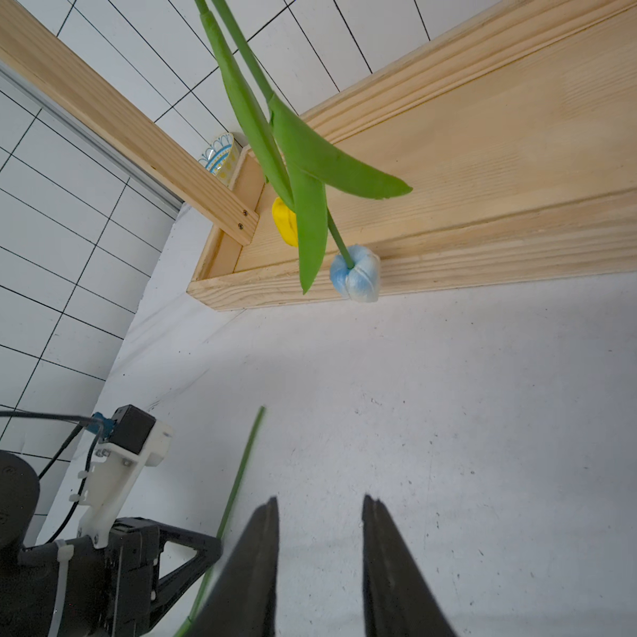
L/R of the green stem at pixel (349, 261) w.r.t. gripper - Right.
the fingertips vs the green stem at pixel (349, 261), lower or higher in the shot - Lower.
